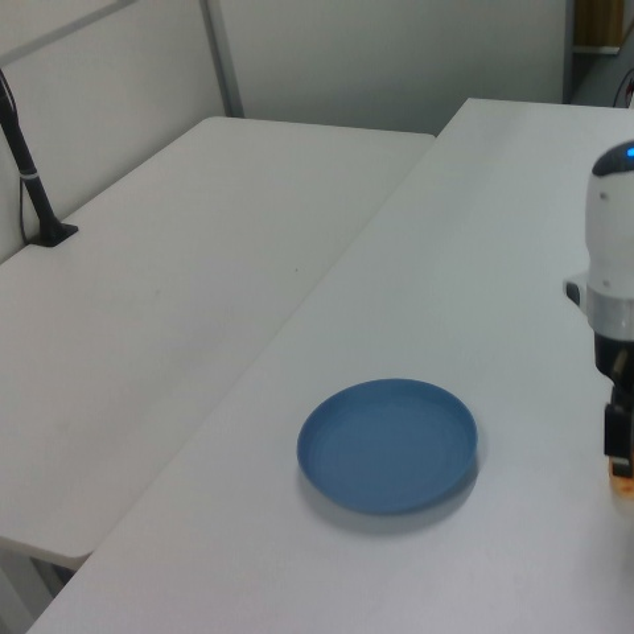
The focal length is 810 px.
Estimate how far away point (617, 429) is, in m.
0.806
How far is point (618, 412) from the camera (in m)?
0.794
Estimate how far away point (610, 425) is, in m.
0.800
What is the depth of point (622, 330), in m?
0.770
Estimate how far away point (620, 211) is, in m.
0.712
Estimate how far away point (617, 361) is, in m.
0.799
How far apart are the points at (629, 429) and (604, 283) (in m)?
0.150
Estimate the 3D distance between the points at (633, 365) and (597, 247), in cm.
13.0
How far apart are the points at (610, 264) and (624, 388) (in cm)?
14.0
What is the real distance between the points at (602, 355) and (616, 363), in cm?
1.7
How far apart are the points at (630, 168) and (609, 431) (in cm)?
26.4
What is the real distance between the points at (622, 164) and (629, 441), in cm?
27.5
